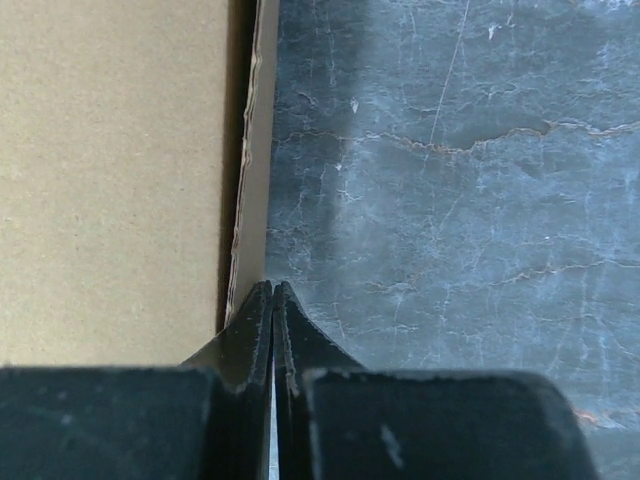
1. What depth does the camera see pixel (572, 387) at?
0.204 m
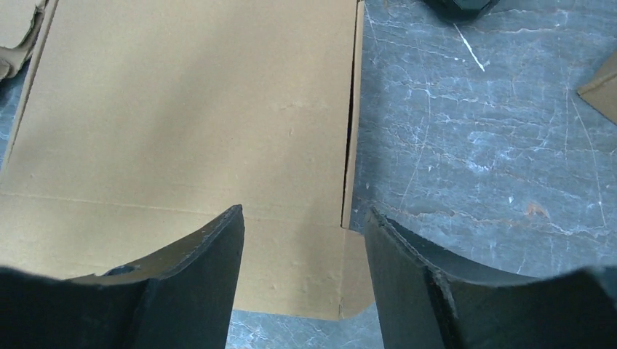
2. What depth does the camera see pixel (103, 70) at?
0.245 m
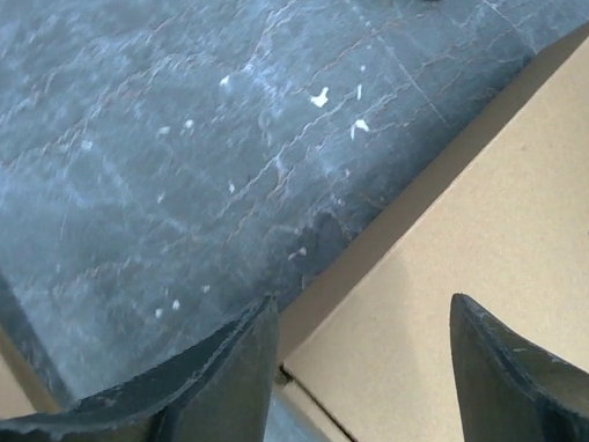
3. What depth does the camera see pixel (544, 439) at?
0.063 m
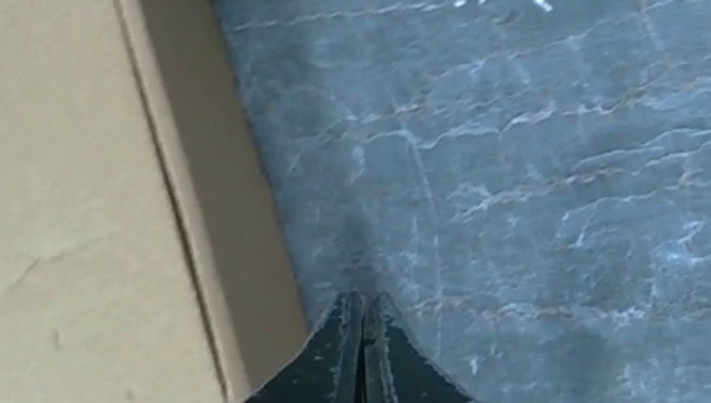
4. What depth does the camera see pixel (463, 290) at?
0.232 m
